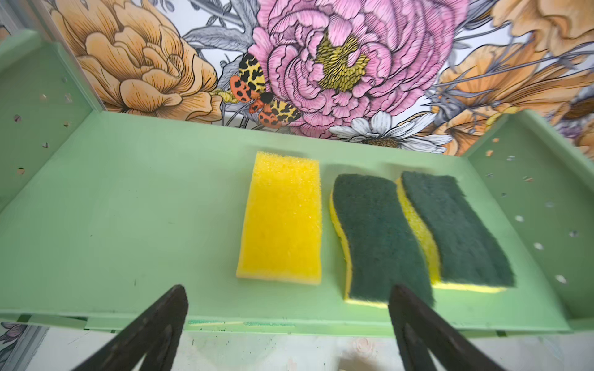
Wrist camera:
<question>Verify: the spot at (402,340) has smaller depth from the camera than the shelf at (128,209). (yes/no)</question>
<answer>yes</answer>
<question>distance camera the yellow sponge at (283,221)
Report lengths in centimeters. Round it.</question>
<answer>About 18cm from the camera.</answer>
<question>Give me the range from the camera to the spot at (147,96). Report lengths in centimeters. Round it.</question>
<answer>The camera is 43cm from the spot at (147,96).</answer>
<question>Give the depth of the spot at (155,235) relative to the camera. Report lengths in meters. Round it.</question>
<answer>0.18m from the camera.</answer>
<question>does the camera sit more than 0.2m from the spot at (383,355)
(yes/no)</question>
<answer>yes</answer>
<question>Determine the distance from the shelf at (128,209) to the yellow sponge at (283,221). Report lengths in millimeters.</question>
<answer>I get 140mm.</answer>
